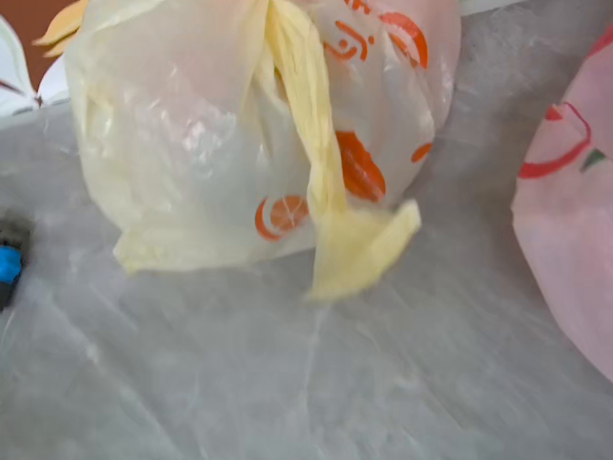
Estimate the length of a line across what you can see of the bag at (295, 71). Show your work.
Actual span ~ 21.7 cm
Opposite edges: (67, 71), (454, 71)
Span in pixels = 454 - 67 = 387 px
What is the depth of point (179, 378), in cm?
27.8
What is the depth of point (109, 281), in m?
0.320
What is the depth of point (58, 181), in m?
0.371
